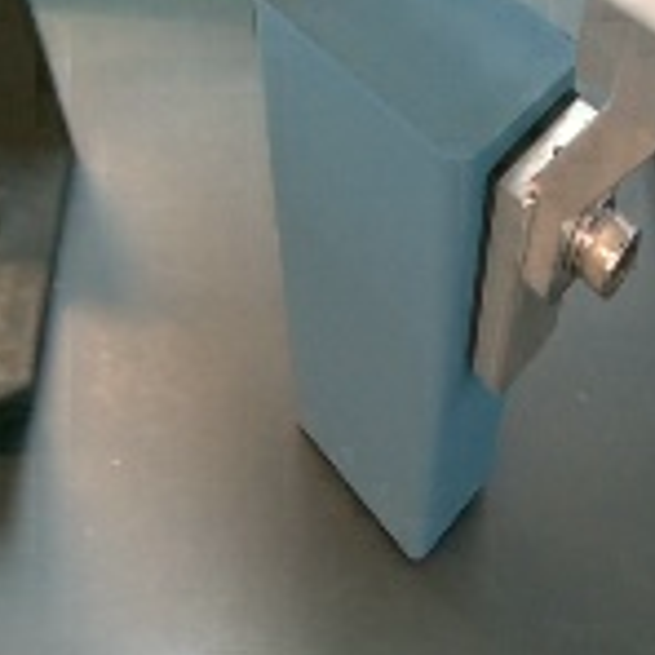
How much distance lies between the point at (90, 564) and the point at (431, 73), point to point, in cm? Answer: 13.0
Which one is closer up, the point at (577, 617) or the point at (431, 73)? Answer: point at (431, 73)
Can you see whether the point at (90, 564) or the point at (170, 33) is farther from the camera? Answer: point at (170, 33)
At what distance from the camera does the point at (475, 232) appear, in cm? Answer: 11.9
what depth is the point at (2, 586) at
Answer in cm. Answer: 18.0
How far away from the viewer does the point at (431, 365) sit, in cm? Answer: 13.7
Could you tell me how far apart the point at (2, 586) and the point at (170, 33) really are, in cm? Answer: 16.8
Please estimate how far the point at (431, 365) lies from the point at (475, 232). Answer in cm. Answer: 2.6
